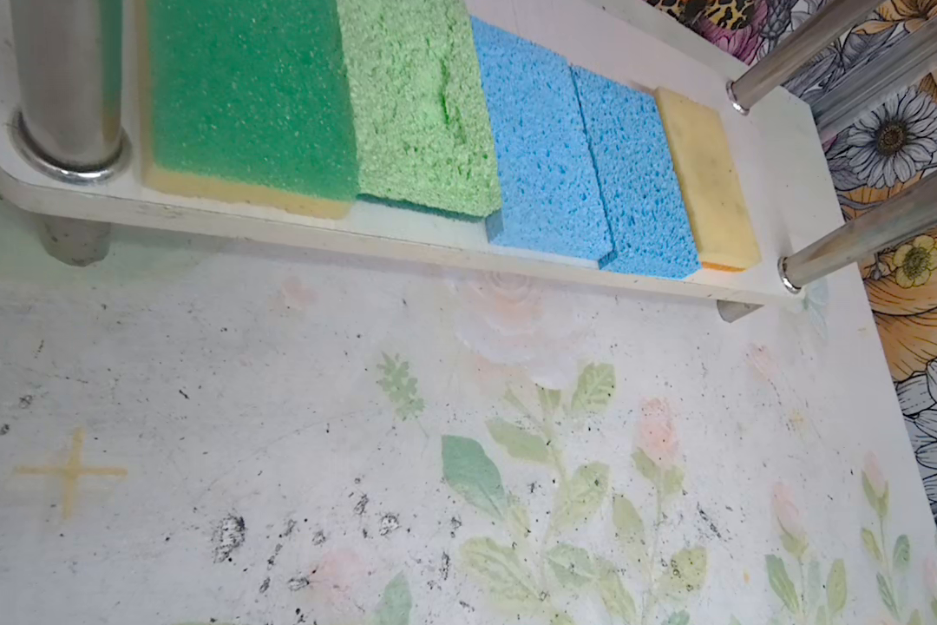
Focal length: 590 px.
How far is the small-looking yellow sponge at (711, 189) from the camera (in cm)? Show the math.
Real size ≈ 12.0 cm
Opposite edges: (685, 97), (734, 271)
Size in the image = sqrt((734 - 685)^2 + (271 - 97)^2) = 181 px
Depth = focal length * real size / size in the image = 590 * 12.0 / 181 = 39.1 cm
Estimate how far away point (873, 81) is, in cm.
79.3
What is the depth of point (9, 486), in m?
0.210
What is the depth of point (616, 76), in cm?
40.1
